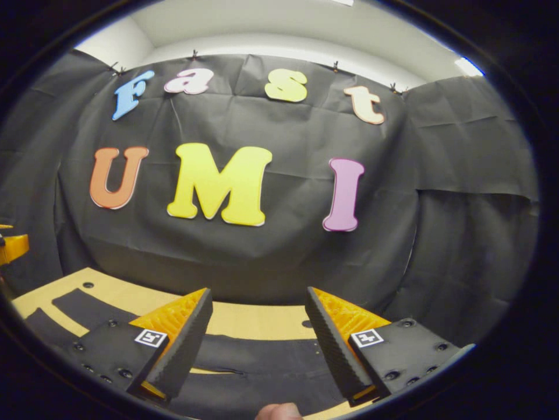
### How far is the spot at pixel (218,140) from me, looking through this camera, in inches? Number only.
24.3

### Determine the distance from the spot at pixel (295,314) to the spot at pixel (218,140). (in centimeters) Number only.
78.7

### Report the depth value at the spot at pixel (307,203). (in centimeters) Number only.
64.2

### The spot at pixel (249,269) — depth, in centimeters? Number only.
60.8

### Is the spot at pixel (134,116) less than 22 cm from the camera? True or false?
False.

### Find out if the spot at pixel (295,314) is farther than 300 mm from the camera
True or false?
True.

